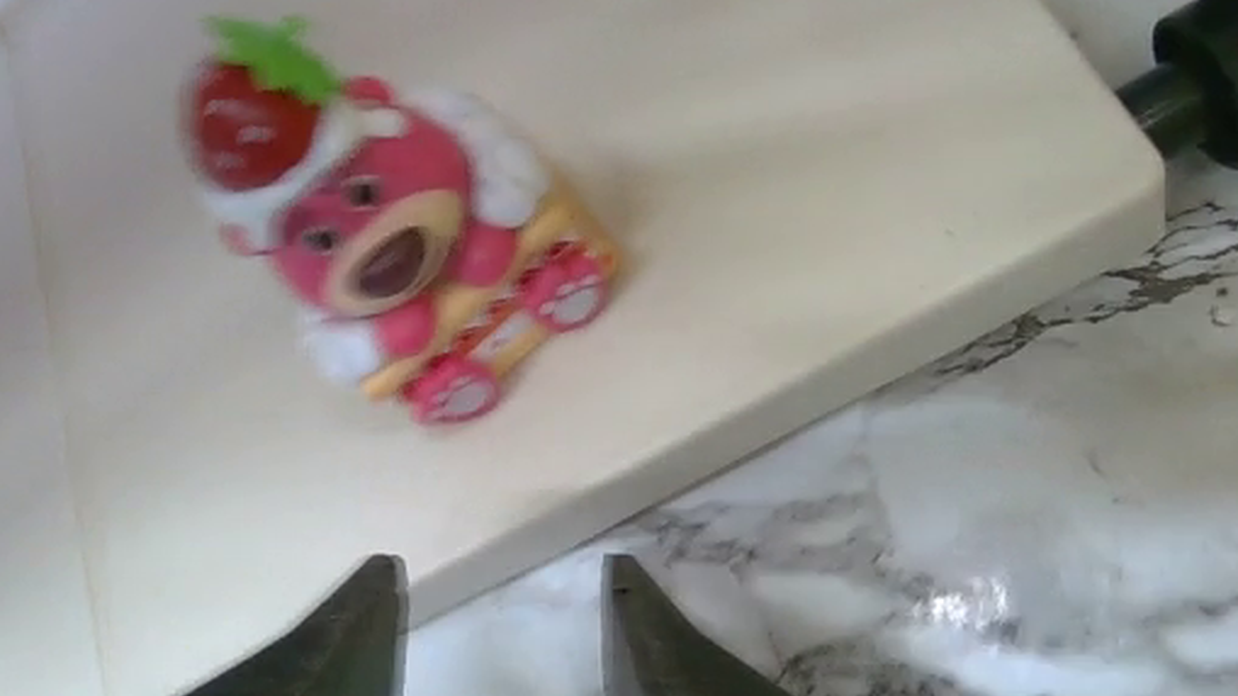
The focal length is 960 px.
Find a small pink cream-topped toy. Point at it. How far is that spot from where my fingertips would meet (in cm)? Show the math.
Where the fingertips would meet: pixel (502, 582), depth ≈ 14.9 cm
Small pink cream-topped toy: pixel (434, 249), depth ≈ 15.0 cm
Forward = object depth - fingertip depth = 15.0 - 14.9 = 0.1 cm
Right of the fingertips ≈ -1.1 cm
Down from the fingertips ≈ -5.2 cm
Straight-line distance = sqrt(forward^2 + right^2 + down^2) = sqrt(0.1^2 + (-1.1)^2 + (-5.2)^2) = 5.3 cm
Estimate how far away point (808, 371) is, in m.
0.15
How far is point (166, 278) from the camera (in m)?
0.24
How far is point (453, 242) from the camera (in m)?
0.15
